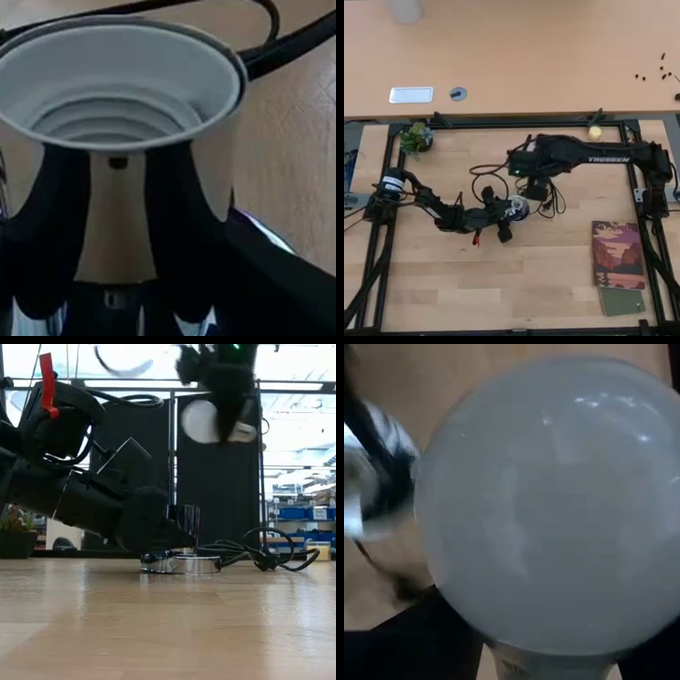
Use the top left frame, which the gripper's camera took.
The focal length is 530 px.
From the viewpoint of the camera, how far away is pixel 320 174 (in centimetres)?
18.4

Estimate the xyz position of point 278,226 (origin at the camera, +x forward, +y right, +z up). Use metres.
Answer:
(0.167, 0.032, -0.017)

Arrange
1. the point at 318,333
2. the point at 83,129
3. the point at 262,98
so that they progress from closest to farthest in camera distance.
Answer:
1. the point at 318,333
2. the point at 83,129
3. the point at 262,98

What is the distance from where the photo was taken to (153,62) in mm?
97

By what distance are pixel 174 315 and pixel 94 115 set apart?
0.037 meters

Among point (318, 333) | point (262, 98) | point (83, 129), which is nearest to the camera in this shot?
point (318, 333)

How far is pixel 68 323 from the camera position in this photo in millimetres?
89

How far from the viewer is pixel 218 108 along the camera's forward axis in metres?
0.088

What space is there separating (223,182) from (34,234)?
3.0 centimetres

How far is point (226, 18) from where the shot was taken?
0.911ft

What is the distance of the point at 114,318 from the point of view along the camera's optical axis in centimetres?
8.8

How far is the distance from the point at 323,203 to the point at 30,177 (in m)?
0.119

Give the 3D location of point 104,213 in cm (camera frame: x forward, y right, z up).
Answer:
(7.8, -1.0, -0.7)

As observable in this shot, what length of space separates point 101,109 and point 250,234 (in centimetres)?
3.5

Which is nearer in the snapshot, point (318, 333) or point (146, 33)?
point (318, 333)

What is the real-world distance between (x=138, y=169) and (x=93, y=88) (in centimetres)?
2.8

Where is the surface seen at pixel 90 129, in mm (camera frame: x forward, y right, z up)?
(93, -14, 7)

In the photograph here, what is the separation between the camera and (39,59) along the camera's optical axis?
93 mm

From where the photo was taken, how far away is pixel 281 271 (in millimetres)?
83

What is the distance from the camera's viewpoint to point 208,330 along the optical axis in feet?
0.322

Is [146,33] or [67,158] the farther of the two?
[146,33]
